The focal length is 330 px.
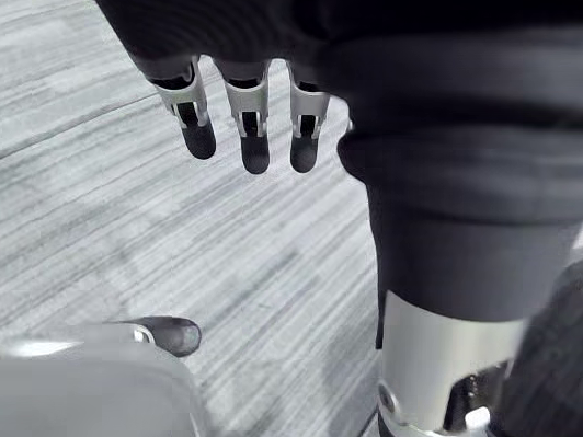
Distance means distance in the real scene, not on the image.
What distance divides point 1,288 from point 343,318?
566 mm

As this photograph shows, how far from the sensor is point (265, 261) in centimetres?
66.8

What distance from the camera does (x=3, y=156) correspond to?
58.5 centimetres

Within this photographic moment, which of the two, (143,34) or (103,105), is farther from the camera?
(103,105)

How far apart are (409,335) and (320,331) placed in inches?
24.32

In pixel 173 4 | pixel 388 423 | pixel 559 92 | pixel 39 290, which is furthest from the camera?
pixel 39 290

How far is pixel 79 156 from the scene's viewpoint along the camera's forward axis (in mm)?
622

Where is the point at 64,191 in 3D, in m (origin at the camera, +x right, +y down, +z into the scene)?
(-0.382, -0.046, 0.594)

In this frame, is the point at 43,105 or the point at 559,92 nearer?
the point at 559,92

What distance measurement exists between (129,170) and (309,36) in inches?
25.84

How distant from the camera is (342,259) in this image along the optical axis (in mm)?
728

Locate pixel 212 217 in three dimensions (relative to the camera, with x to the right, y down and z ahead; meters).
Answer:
(-0.155, -0.001, 0.660)

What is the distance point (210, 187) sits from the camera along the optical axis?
680 mm

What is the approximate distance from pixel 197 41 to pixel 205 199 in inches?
23.94

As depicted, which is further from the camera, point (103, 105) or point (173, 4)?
point (103, 105)

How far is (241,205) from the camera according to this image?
0.690 meters

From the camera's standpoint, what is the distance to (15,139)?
0.600 metres

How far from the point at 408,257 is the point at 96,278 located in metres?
0.613

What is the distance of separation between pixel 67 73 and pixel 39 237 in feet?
1.054

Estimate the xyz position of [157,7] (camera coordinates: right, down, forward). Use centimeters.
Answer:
(-2.7, -4.2, 6.8)

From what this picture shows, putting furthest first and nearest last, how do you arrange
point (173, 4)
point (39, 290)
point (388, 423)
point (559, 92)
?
1. point (39, 290)
2. point (388, 423)
3. point (173, 4)
4. point (559, 92)

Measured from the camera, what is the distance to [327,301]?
682 mm

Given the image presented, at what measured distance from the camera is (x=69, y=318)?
538 mm
